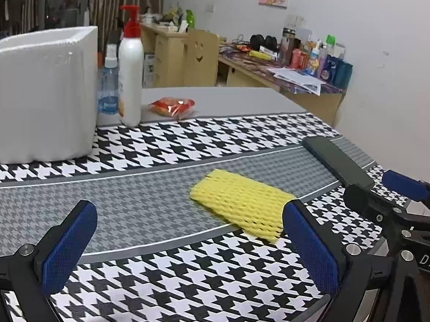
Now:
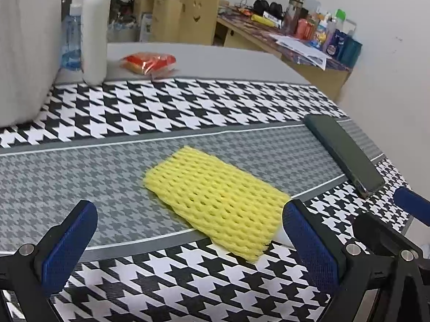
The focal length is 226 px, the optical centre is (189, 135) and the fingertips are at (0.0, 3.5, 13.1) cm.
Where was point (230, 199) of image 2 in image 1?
[253, 200]
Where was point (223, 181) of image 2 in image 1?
[246, 189]
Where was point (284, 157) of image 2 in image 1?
[288, 172]
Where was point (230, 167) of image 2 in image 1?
[250, 180]
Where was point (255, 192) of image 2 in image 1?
[270, 194]
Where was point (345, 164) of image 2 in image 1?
[338, 173]
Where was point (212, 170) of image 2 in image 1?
[237, 182]
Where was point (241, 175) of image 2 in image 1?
[258, 184]
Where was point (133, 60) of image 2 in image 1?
[160, 105]
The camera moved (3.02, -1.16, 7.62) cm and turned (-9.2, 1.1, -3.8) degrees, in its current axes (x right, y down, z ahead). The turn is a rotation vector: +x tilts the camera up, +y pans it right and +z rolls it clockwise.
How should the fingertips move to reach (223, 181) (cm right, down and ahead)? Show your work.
In image 1: (246, 189)
Lens distortion: too large to triangulate
Estimated depth ≈ 17.6 cm
Right of the camera = (x - centre x) * depth / focal length = (223 - 189) * 17.6 / 226 = 2.6 cm
Down from the camera = (y - centre y) * depth / focal length = (181 - 135) * 17.6 / 226 = 3.6 cm
Offset = (right, down, depth) - fingertips = (2.6, 3.6, 17.6) - (0.0, 3.5, 13.1) = (2.6, 0.1, 4.5) cm
Between the fingers? no
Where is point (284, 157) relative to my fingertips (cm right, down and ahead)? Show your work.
In image 1: (288, 172)
Lens distortion: too large to triangulate
Estimated depth ≈ 24.6 cm
Right of the camera ≈ 11.2 cm
Down from the camera ≈ 2.5 cm
Offset = (right, down, depth) - fingertips = (11.2, 2.5, 24.6) - (0.0, 3.5, 13.1) = (11.2, -1.0, 11.5) cm
Between the fingers? no
